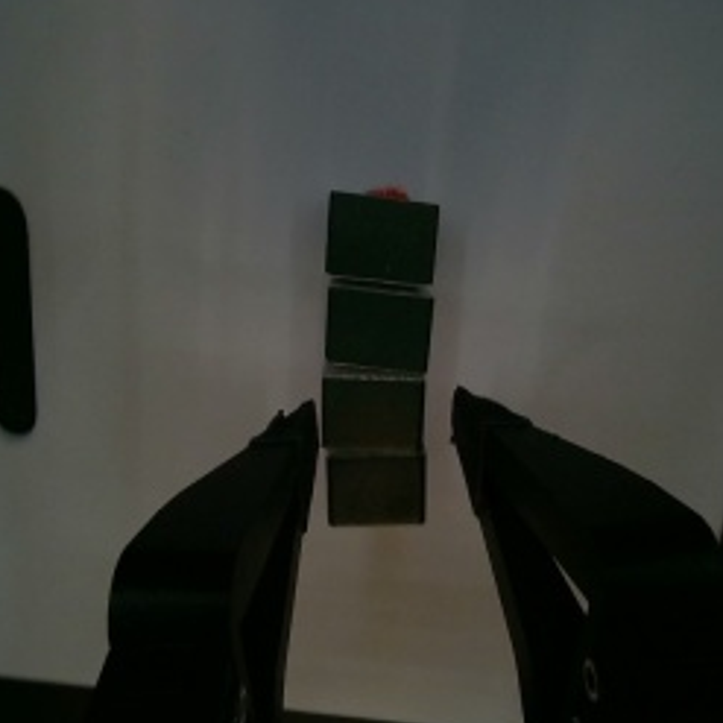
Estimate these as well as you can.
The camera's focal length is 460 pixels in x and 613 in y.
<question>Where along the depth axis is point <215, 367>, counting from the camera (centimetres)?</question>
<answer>21.7</answer>
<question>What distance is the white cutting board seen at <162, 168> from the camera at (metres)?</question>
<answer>0.203</answer>
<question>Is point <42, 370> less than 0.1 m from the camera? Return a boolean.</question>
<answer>False</answer>
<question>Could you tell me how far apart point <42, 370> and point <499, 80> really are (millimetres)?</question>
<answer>233</answer>
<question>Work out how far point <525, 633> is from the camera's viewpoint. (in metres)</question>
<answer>0.102</answer>
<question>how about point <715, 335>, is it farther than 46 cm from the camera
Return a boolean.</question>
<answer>False</answer>
